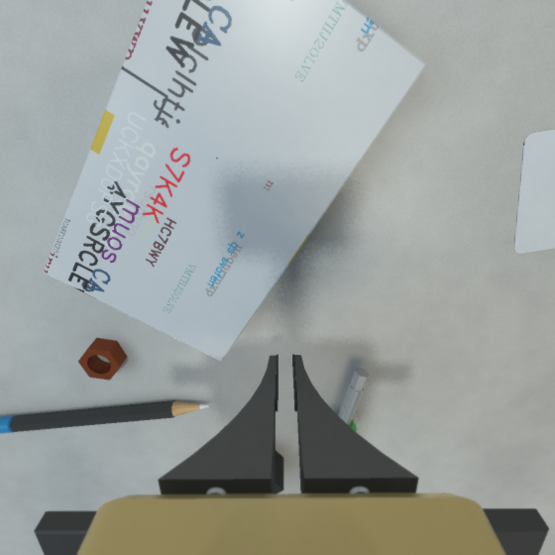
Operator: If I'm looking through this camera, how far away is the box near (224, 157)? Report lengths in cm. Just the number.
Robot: 13.4
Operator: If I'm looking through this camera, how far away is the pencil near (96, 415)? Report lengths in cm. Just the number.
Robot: 21.4
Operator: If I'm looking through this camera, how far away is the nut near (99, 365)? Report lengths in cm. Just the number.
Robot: 20.4
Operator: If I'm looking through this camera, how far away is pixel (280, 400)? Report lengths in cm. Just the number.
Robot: 21.7
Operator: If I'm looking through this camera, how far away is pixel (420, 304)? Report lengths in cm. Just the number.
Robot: 18.8
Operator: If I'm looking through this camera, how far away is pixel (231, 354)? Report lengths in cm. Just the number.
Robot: 20.4
